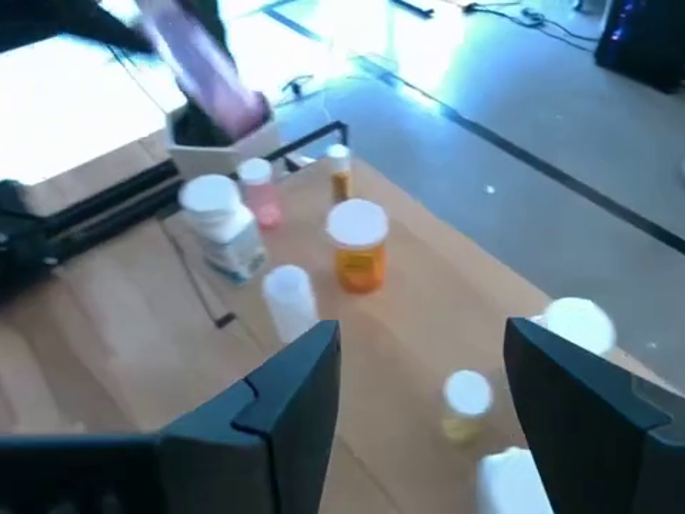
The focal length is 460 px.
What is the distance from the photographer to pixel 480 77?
7.857ft

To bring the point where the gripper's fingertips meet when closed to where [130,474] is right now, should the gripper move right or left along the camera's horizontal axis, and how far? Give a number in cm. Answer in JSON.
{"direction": "left", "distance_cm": 3.7}

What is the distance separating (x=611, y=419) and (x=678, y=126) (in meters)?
2.633

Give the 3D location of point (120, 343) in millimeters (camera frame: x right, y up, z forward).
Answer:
(-246, -97, 538)

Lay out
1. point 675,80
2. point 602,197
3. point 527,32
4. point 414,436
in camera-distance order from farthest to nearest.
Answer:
point 527,32 > point 675,80 > point 602,197 > point 414,436

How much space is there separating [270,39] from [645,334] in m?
2.481

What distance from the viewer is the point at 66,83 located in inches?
75.79

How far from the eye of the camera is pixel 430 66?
2489 millimetres

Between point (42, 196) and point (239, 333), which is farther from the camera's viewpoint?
point (42, 196)

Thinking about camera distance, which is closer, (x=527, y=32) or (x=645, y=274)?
(x=645, y=274)

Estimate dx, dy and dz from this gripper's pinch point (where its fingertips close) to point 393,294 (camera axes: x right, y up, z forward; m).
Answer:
(0.022, -0.012, 0.271)

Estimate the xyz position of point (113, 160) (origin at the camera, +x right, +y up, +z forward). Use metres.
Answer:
(-0.352, 0.149, 0.745)

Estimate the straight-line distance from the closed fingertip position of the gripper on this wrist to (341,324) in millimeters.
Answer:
261

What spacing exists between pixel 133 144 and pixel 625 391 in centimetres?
82.2

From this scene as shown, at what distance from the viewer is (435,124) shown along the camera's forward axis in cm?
215.1

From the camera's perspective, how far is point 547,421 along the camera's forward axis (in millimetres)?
82

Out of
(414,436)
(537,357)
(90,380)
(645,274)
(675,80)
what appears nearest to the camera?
(537,357)

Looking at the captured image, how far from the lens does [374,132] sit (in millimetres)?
2147

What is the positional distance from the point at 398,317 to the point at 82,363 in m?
0.370

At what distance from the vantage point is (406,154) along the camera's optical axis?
6.654 ft

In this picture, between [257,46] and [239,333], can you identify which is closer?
[239,333]

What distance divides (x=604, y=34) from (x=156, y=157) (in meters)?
2.599

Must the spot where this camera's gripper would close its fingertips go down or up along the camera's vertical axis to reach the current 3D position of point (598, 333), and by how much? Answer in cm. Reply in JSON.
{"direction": "down", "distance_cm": 2.4}

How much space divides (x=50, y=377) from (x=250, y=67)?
2.374 metres

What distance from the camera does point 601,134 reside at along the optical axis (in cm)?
205.2

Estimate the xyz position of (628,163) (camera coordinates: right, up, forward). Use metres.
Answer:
(1.259, 0.412, 1.915)

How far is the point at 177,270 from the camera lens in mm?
602
